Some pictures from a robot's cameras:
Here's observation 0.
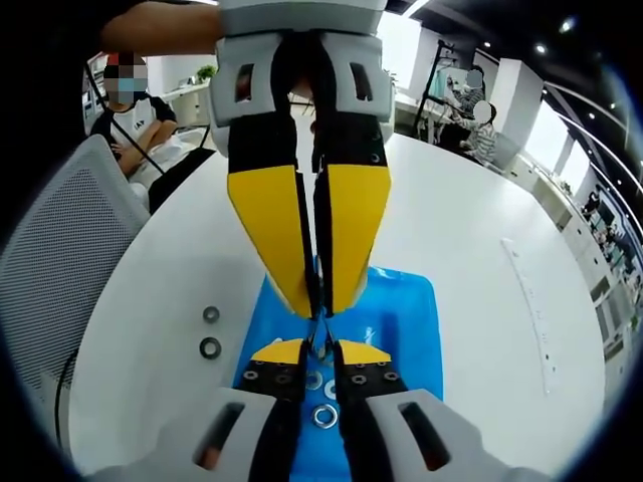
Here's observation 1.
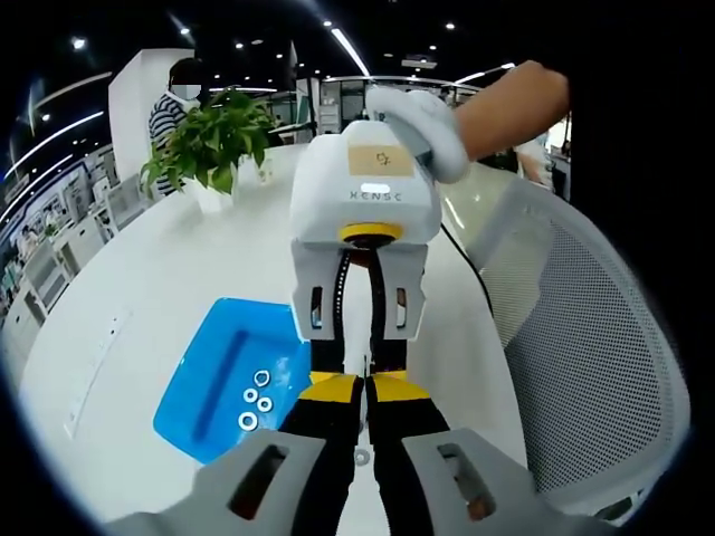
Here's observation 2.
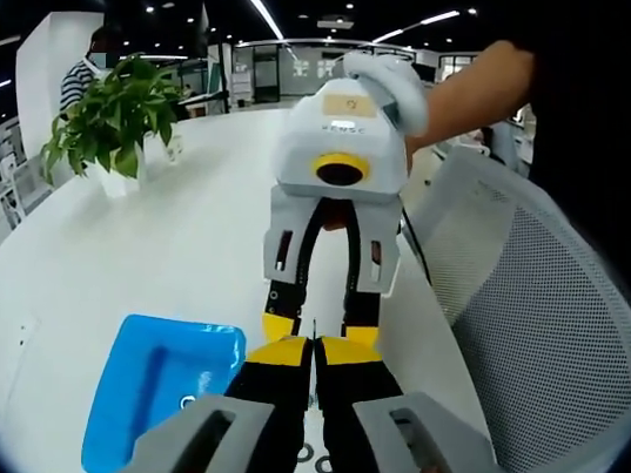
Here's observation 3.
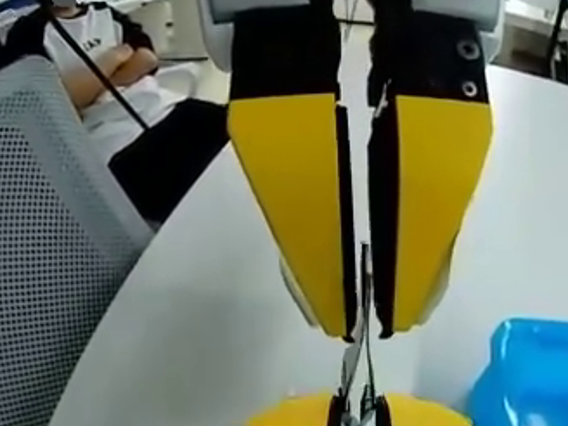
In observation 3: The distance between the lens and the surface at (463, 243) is 22.9 cm.
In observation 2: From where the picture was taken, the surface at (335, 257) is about 33.2 cm away.
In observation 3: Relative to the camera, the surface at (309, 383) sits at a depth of 16.5 cm.
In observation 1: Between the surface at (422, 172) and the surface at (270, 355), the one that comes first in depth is the surface at (422, 172).
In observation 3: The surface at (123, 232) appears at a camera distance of 24.5 cm.
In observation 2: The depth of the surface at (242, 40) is 443.0 cm.
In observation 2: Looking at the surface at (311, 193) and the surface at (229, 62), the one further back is the surface at (229, 62).
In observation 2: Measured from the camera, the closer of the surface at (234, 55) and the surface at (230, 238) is the surface at (230, 238).
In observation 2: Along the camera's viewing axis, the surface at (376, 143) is 10.3 cm out.
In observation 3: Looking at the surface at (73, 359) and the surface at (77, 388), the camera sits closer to the surface at (77, 388).
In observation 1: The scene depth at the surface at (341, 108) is 516.7 cm.
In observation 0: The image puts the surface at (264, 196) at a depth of 5.8 cm.
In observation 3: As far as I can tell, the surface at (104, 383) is 16.9 cm from the camera.
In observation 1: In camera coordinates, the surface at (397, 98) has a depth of 8.3 cm.
